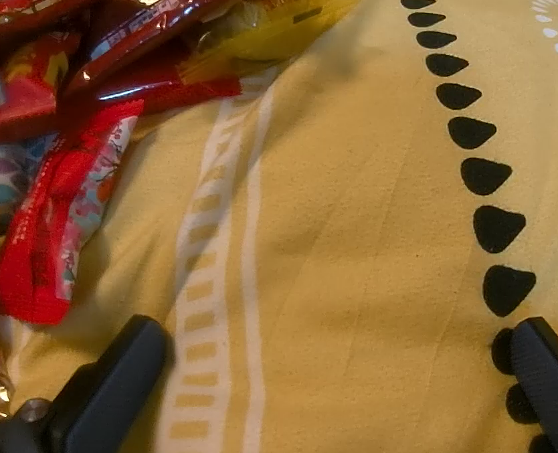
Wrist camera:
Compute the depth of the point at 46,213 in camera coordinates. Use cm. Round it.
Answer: About 11 cm.
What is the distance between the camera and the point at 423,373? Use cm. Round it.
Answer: About 9 cm.
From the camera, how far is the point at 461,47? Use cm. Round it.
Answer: About 15 cm.
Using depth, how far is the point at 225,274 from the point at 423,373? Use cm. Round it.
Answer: About 6 cm.
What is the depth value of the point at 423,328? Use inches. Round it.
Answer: About 4 in.
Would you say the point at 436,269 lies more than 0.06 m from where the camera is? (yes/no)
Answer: Yes.
